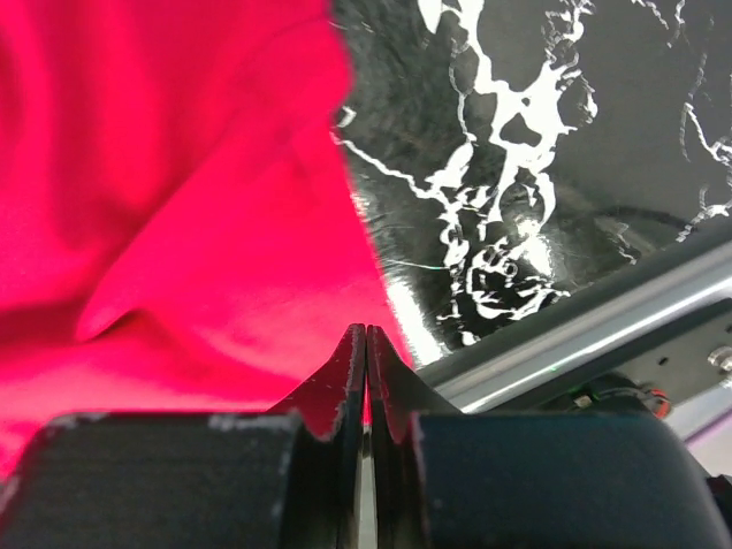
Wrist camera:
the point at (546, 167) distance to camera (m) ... 0.17
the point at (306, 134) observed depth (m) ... 0.14
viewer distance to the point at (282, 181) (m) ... 0.14
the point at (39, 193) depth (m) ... 0.13
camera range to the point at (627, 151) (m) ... 0.17
